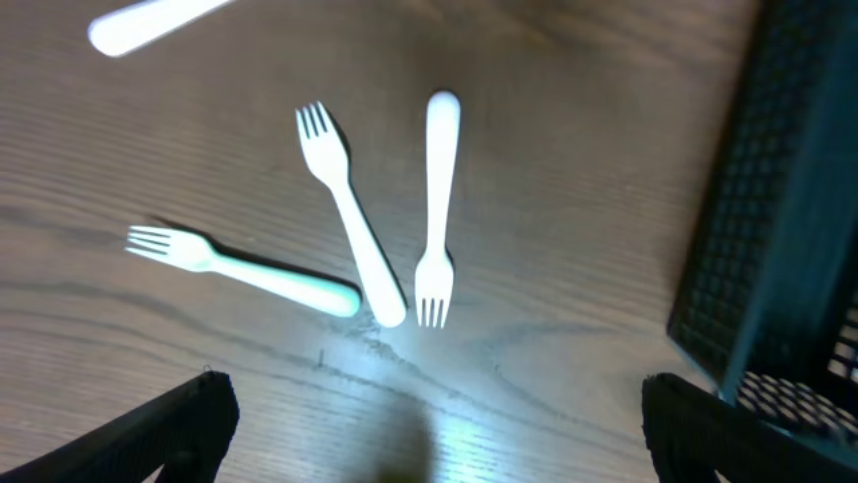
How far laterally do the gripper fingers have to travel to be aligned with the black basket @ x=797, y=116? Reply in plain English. For the fingers to line up with the black basket, the hand should shift 18.8 cm to the right.
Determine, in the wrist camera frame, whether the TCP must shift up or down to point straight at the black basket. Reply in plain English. To face the black basket head-on, the arm should shift in its camera frame up.
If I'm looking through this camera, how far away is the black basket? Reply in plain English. The depth of the black basket is 22.2 cm.
